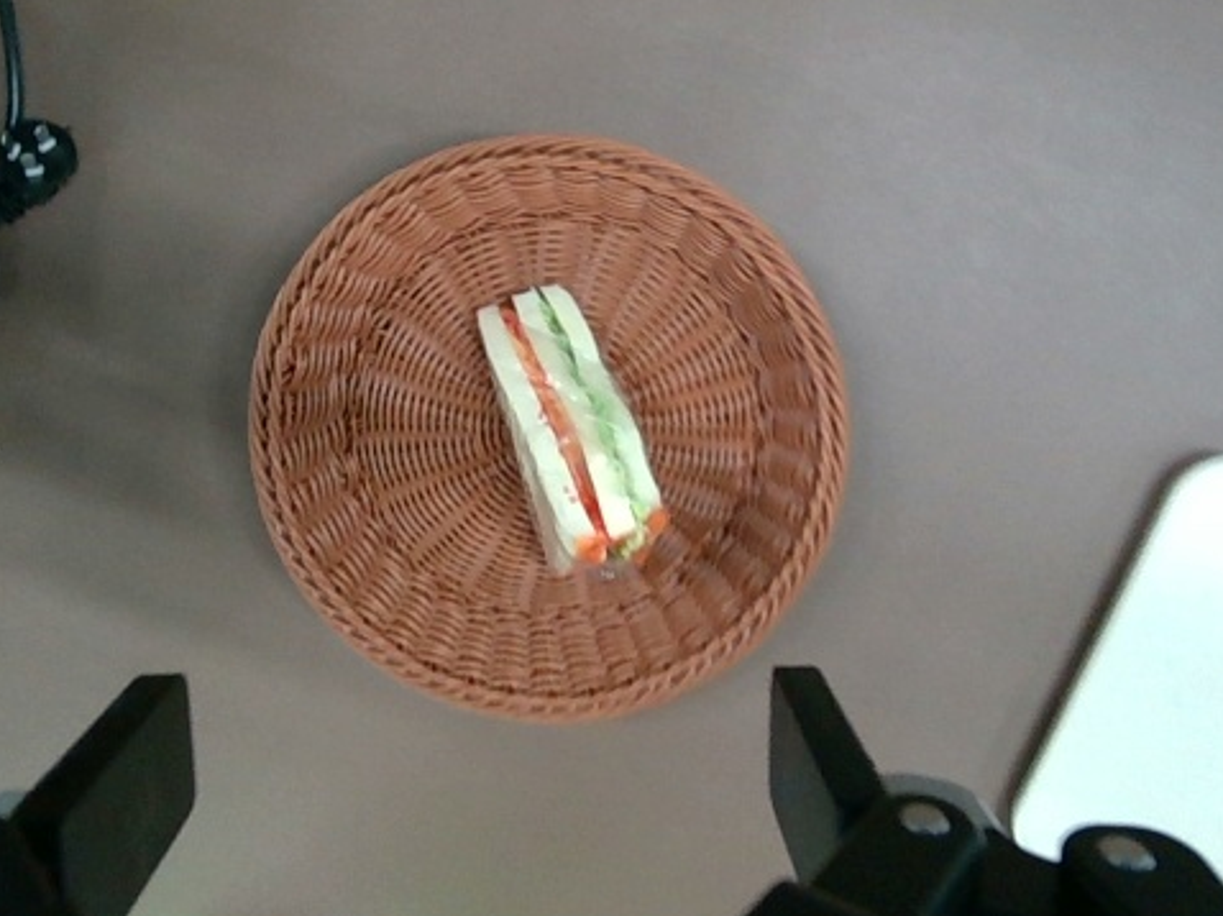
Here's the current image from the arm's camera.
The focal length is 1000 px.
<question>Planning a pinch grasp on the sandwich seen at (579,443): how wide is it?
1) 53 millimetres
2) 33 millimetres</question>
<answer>1</answer>
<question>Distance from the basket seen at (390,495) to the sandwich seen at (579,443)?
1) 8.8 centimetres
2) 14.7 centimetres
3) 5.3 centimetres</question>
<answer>2</answer>
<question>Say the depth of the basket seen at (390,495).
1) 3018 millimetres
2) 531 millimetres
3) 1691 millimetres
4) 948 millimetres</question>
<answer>2</answer>
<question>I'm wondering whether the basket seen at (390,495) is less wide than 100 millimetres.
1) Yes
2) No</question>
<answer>2</answer>
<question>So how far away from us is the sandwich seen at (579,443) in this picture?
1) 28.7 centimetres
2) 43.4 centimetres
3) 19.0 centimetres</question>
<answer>2</answer>
